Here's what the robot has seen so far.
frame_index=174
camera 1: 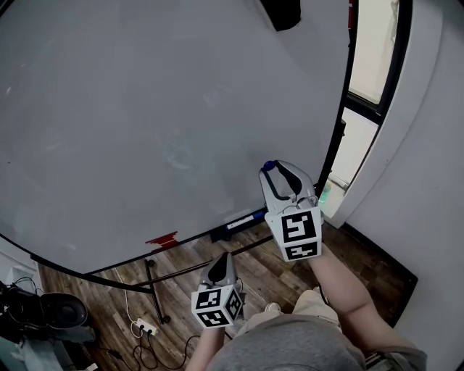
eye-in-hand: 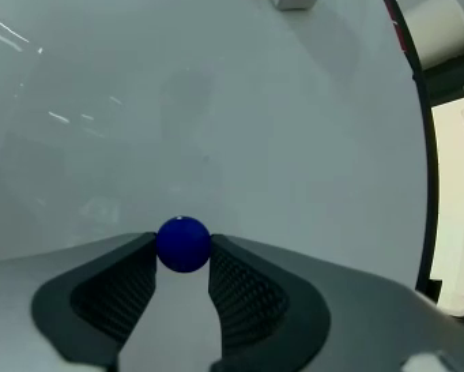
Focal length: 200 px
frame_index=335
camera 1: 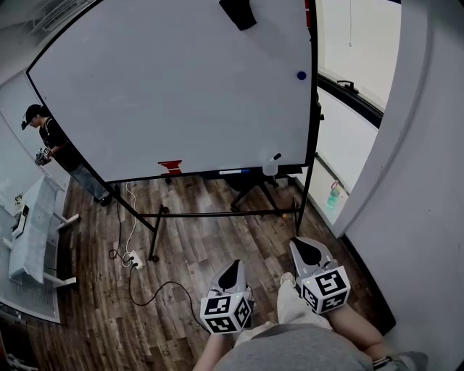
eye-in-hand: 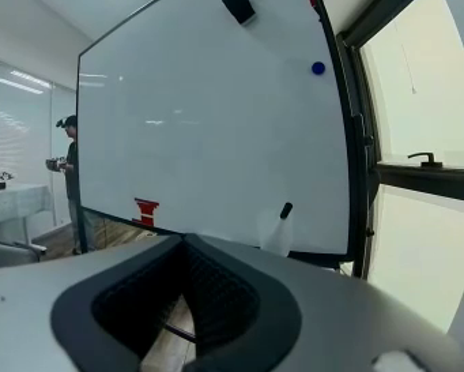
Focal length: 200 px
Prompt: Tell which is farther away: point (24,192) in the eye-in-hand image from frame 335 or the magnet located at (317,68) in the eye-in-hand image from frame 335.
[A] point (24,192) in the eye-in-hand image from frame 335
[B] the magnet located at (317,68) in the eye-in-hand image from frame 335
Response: A

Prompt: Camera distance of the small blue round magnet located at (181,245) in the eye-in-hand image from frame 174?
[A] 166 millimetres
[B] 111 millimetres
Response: B

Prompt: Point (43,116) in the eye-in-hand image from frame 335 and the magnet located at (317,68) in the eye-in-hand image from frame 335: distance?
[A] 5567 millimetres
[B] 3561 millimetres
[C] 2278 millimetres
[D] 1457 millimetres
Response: B

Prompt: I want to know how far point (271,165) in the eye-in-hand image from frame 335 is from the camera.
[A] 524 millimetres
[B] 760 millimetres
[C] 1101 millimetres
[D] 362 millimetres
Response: A

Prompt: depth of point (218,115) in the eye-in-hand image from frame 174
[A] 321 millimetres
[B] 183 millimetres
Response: B

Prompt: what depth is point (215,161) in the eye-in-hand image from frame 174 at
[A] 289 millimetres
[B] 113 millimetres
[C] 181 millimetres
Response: C

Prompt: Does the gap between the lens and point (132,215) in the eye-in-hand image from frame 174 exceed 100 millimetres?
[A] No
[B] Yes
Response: B

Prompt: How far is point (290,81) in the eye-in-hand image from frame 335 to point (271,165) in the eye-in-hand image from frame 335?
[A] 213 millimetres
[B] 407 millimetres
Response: A

